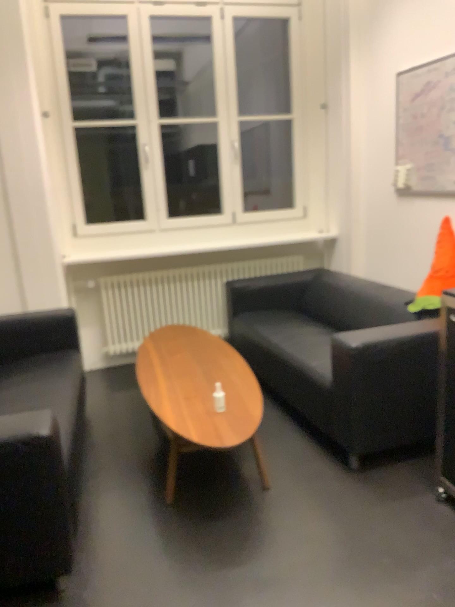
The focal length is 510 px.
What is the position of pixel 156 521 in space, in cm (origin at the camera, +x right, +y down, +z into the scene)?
(-29, 94, 213)

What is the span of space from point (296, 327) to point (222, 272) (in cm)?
96

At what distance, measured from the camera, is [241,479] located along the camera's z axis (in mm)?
2375

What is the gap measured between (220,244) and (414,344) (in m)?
2.02

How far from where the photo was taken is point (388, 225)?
334cm

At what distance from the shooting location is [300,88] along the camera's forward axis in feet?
13.6

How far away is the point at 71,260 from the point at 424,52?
2.57m

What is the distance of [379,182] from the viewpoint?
339 centimetres

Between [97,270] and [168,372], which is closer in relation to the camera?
[168,372]

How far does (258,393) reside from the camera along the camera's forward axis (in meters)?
2.35

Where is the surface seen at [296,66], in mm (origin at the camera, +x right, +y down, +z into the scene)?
(565, -1866, 4152)

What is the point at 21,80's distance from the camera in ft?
10.2

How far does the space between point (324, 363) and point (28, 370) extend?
1.59 m

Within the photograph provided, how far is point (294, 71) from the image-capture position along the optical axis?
4172mm

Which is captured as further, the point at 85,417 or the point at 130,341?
the point at 130,341

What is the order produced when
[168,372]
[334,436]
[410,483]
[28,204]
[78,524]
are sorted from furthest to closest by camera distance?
[28,204] > [168,372] > [334,436] > [410,483] > [78,524]

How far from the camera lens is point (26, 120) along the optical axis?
10.3 ft

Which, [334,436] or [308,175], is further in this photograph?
[308,175]

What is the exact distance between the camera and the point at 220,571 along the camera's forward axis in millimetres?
1836

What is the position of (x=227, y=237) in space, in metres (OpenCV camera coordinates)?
(0.01, -0.48, 4.12)

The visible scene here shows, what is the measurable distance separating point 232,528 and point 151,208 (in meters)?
2.59

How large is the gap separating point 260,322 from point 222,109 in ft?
5.53

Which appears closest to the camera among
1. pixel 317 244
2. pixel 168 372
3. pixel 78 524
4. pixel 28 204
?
pixel 78 524
